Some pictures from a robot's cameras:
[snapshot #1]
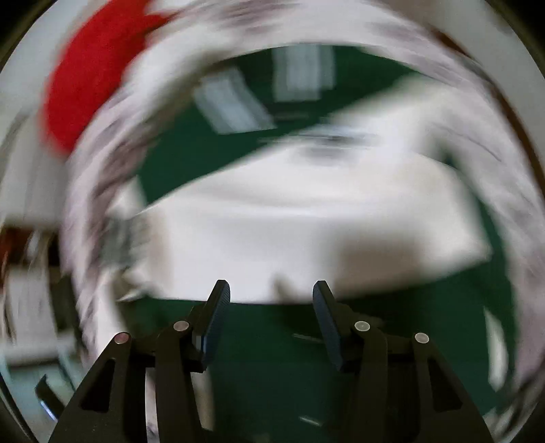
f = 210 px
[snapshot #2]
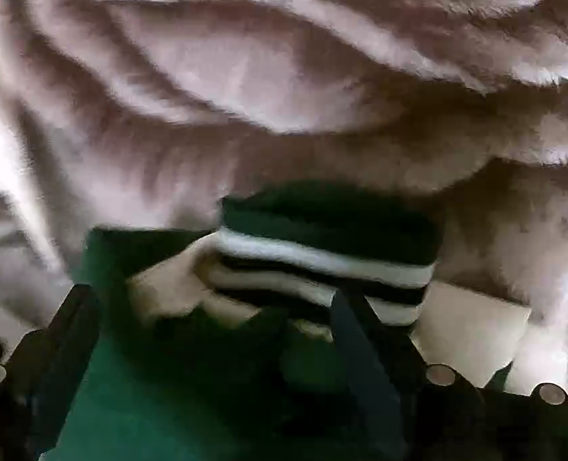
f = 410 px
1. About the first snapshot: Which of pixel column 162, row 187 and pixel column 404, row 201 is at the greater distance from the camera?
Pixel column 162, row 187
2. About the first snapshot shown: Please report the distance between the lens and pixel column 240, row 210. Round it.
0.16 meters
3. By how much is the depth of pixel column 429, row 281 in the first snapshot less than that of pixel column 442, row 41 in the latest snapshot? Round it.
0.08 meters
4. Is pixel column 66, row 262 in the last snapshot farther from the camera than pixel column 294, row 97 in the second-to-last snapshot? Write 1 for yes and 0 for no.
1
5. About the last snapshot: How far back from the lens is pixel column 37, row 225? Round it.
0.29 meters
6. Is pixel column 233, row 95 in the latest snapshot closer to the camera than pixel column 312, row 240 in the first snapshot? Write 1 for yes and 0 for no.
0
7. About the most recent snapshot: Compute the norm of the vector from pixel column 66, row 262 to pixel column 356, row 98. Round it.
0.25 meters
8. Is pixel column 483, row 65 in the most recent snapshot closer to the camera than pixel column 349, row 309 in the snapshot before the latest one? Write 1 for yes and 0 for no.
0
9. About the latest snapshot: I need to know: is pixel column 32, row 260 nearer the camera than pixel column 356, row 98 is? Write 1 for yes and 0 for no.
0
